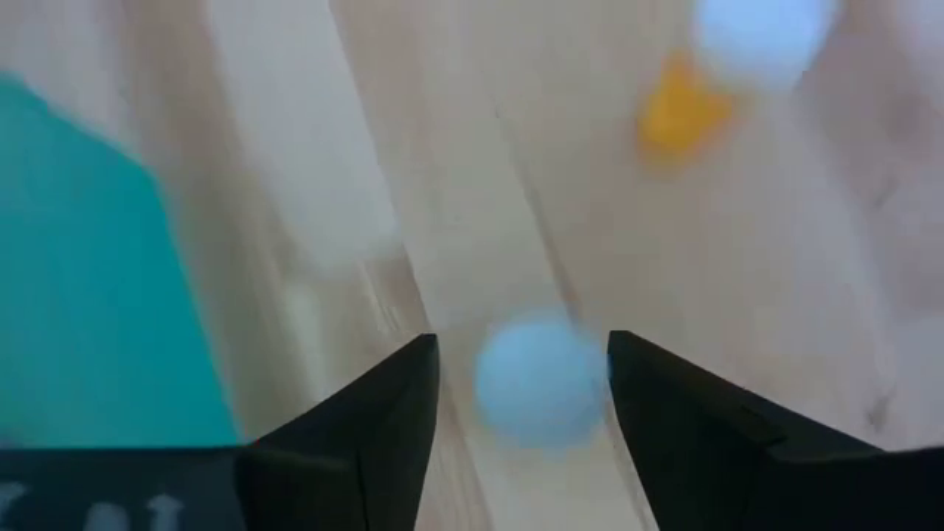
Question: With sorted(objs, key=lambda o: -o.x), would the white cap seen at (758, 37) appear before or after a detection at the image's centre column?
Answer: before

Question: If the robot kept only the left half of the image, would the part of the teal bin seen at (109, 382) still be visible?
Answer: yes

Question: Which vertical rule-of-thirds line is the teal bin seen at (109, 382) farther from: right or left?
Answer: right

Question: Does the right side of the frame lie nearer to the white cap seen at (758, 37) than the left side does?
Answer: yes

